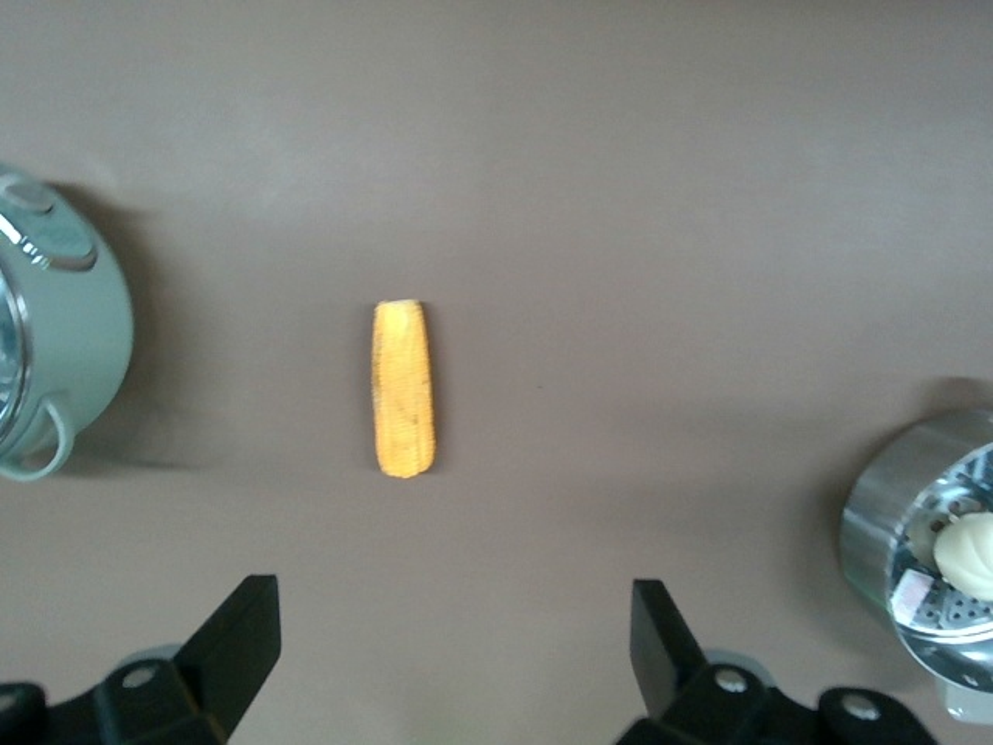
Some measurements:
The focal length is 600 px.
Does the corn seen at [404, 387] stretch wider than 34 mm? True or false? true
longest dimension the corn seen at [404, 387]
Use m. about 0.152 m
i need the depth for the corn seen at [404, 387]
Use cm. about 51.1 cm
